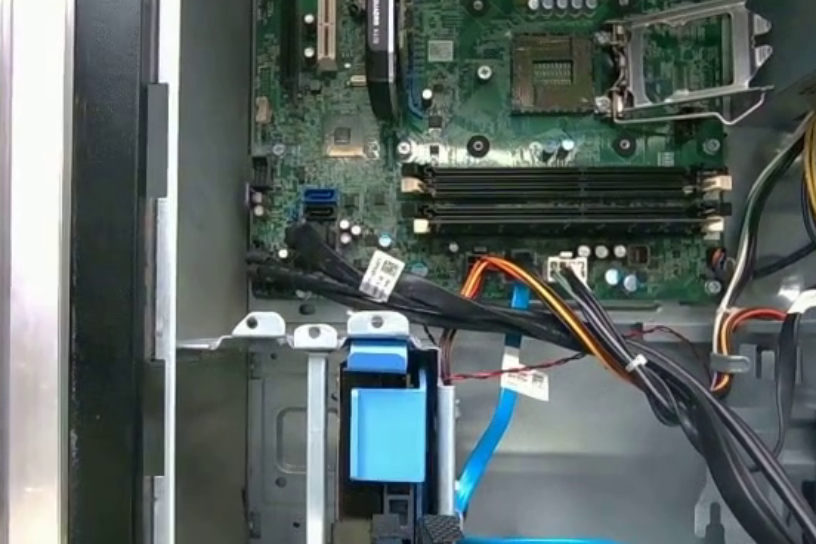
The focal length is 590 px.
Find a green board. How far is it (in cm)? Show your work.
Position in the image: (457, 36)
Opposite edges: (256, 119), (720, 130)
Size in pixels = √((720 − 256)² + (130 − 119)²) = 464 px
Actual size ≈ 23.9 cm
Distance from the camera = focal length × actual size ÷ size in pixels = 590 × 23.9 ÷ 464 = 30.4 cm
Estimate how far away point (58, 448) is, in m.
0.338
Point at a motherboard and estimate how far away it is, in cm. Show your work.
Position in the image: (433, 121)
Opposite edges: (253, 129), (722, 129)
Size in pixels = 722 − 253 = 469 px
Actual size ≈ 24.2 cm
Distance from the camera = focal length × actual size ÷ size in pixels = 590 × 24.2 ÷ 469 = 30.4 cm
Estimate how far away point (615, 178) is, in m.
0.292
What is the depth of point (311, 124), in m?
0.312
